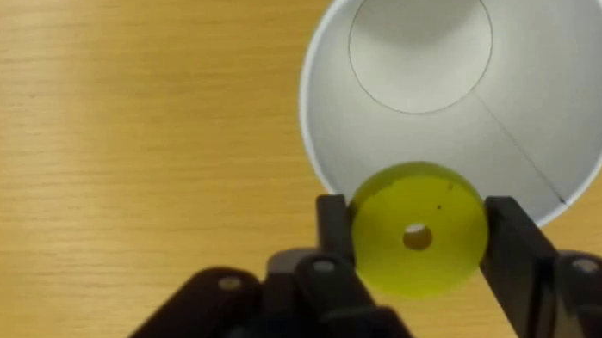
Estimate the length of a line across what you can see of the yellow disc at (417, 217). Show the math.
True size ≈ 3.5 cm
Edge pixels: (409, 162), (429, 296)
Size in pixels = √((429 - 409)² + (296 - 162)²) = 135 px
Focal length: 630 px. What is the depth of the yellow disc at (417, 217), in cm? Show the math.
Distance = focal length × true size / size in pixels = 630 × 3.5 / 135 = 16.3 cm
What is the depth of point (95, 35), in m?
0.285
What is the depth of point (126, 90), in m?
0.291
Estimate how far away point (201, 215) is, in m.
0.308
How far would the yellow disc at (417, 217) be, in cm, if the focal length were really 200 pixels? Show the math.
Distance = focal length × true size / size in pixels = 200 × 3.5 / 135 = 5.2 cm
